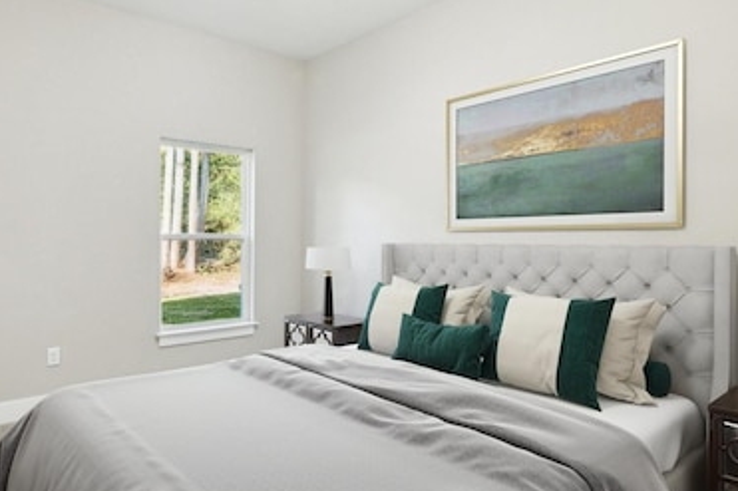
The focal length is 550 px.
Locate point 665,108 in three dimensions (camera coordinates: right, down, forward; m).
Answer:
(1.43, -0.67, 2.78)

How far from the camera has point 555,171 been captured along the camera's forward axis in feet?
10.4

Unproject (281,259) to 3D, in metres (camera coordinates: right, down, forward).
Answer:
(-0.79, 0.12, 4.88)

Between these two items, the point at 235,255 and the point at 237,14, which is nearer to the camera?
the point at 237,14

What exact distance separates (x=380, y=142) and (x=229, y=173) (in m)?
1.34

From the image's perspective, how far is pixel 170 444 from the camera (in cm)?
173

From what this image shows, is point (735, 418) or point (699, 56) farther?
point (699, 56)

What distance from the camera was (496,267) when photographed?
11.0ft

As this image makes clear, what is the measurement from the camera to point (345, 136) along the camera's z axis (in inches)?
181

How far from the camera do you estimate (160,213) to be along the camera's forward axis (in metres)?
4.16

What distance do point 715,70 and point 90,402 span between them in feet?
10.0

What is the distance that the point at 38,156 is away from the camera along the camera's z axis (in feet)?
11.5

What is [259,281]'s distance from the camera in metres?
4.72

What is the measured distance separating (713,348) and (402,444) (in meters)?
1.58

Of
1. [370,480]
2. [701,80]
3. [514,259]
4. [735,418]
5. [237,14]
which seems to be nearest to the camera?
[370,480]

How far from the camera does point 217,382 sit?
7.85ft

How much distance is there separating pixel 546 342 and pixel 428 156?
1784 mm

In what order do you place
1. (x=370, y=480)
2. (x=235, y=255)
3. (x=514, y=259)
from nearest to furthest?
(x=370, y=480)
(x=514, y=259)
(x=235, y=255)

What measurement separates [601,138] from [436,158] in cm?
115

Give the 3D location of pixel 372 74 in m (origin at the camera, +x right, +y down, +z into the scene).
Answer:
(0.02, -1.35, 4.34)

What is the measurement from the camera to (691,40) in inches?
107

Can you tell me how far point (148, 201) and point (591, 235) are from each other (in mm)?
3026
